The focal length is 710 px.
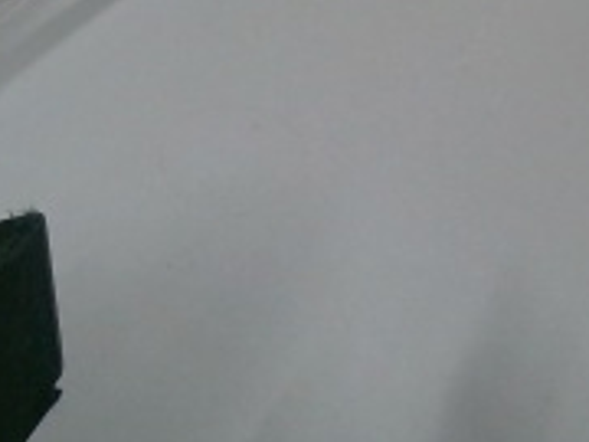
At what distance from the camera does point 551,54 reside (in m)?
0.232

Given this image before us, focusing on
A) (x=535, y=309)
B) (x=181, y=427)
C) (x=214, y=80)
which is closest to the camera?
(x=181, y=427)

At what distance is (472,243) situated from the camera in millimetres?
179

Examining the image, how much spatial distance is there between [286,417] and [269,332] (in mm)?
20

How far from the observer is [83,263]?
168 mm

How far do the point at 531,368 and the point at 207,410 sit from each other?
0.235 feet

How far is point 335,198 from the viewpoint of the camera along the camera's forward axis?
18.5 cm

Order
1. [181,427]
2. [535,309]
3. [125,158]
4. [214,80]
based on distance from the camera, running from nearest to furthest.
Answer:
[181,427] < [535,309] < [125,158] < [214,80]

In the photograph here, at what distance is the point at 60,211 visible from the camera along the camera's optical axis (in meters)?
0.177

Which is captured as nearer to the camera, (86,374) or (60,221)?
(86,374)

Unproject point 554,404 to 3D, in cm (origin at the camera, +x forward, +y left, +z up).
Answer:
(15.2, -5.6, -4.0)

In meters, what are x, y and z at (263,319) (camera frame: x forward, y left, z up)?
(0.161, 0.007, -0.022)

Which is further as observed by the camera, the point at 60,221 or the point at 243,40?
the point at 243,40

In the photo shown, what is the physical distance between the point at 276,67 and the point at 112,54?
4.9cm

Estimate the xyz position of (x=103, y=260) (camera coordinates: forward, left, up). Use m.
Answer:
(0.169, 0.044, -0.009)

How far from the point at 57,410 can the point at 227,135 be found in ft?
0.280

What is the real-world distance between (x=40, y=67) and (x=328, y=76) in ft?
0.278

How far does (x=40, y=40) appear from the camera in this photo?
0.217 m

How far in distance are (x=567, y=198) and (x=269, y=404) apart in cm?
10.0

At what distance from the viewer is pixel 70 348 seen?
0.503 feet

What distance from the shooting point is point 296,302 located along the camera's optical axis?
0.540 ft

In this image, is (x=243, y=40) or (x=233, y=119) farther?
(x=243, y=40)

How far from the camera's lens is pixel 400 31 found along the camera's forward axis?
0.766 feet
